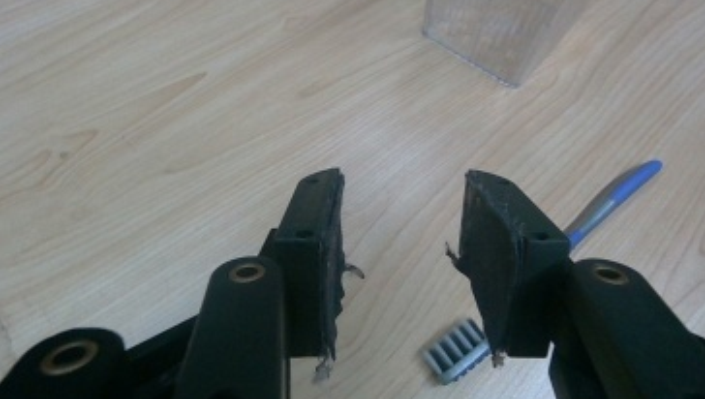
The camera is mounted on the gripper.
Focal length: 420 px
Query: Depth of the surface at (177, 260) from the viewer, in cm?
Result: 20.8
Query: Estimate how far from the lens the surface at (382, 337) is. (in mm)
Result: 195
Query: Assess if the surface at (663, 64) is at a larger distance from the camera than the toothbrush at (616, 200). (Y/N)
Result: Y
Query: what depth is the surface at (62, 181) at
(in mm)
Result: 227
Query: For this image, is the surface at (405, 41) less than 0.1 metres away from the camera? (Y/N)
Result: N
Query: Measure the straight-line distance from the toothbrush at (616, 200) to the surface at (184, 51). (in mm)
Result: 280
